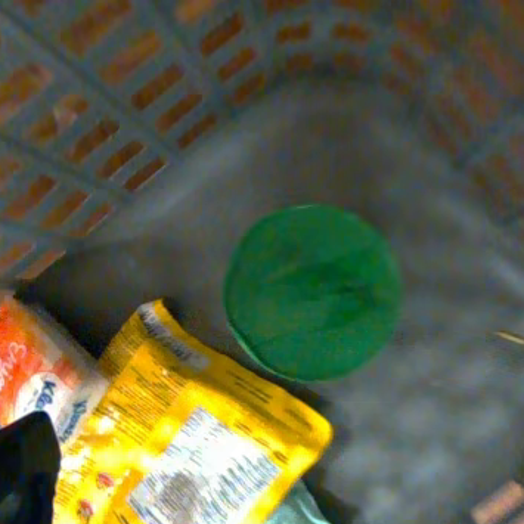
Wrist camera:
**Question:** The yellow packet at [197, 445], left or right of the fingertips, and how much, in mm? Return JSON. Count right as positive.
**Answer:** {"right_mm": -50}

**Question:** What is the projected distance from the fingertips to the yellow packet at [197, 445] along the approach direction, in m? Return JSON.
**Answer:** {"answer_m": 0.10}

